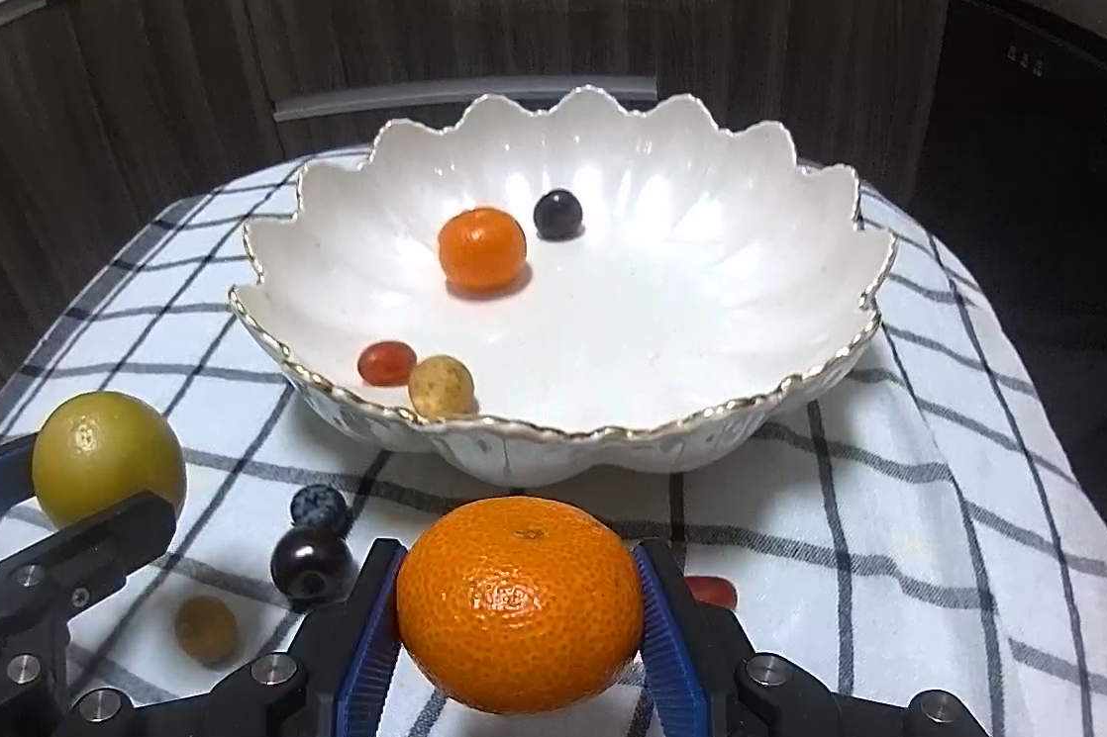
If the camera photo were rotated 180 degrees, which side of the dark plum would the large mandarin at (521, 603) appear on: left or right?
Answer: Left
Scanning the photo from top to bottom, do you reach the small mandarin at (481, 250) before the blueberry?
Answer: Yes
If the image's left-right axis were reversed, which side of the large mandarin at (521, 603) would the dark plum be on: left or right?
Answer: Right
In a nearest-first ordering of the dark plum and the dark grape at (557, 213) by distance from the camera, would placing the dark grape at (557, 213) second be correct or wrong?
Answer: Correct
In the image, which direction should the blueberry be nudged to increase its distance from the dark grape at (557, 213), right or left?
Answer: Left
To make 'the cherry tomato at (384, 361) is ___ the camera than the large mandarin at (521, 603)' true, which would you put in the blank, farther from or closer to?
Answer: Farther from
